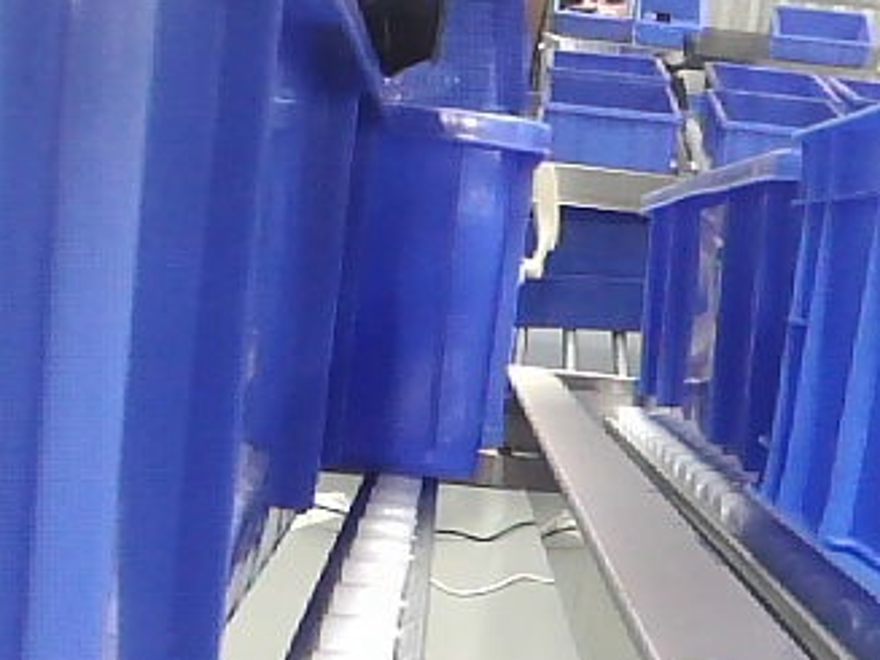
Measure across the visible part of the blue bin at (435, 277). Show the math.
Actual size ≈ 18.1 cm
Opposite edges: (409, 473), (459, 110)
Apparent size = √((459 − 409)² + (473 − 110)²) = 366 px
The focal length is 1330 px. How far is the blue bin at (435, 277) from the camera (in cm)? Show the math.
Distance from the camera = focal length × actual size ÷ apparent size = 1330 × 18.1 ÷ 366 = 65.8 cm
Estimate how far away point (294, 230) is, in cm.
45.6
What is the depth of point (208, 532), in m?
0.29
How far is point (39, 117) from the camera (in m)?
0.18
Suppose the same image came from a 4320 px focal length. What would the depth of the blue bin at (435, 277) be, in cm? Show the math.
Distance from the camera = focal length × actual size ÷ apparent size = 4320 × 18.1 ÷ 366 = 213.6 cm
